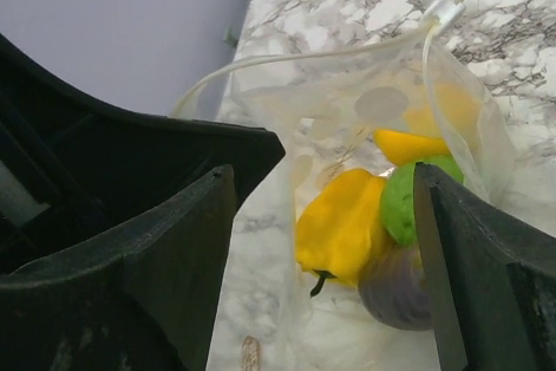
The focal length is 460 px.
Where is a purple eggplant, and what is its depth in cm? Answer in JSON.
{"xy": [391, 282], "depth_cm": 28.5}
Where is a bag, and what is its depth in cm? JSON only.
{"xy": [320, 345], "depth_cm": 38.8}
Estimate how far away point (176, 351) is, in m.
0.095
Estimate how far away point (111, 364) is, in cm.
6.8
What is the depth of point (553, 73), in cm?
34.1
